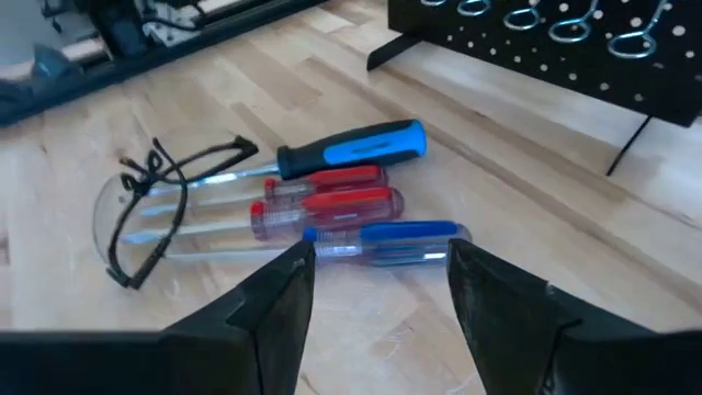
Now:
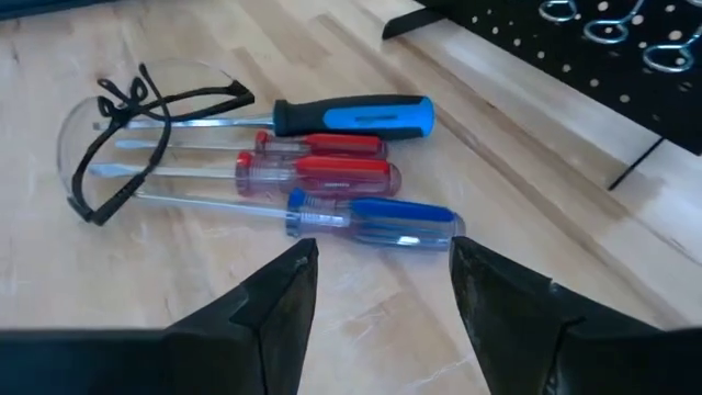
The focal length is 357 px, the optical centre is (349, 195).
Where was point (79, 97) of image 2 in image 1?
[104, 177]
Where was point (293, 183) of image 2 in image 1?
[305, 222]
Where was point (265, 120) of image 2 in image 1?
[271, 167]
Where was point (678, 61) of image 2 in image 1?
[645, 45]
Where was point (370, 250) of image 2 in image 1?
[385, 272]
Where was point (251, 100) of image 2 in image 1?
[255, 151]
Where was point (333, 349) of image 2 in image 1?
[365, 372]
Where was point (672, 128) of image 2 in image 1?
[656, 106]
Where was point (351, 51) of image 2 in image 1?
[340, 87]
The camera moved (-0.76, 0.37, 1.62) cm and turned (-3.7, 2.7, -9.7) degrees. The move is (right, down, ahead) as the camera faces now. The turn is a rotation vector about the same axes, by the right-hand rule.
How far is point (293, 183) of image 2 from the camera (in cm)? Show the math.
Same point in image 1: (305, 222)
Lens distortion: small
Without the rotation = (305, 222) rotated by (3.7, -2.7, 9.7) degrees = (286, 190)
Shift in x = 286 - 293 = -7 px, too small to triangulate
Estimated depth: about 23.1 cm
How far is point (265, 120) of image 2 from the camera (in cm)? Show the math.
Same point in image 1: (271, 167)
Lens distortion: small
Without the rotation = (271, 167) rotated by (3.7, -2.7, 9.7) degrees = (260, 129)
Shift in y = 129 - 120 = 9 px, too small to triangulate
Estimated depth: about 27.4 cm
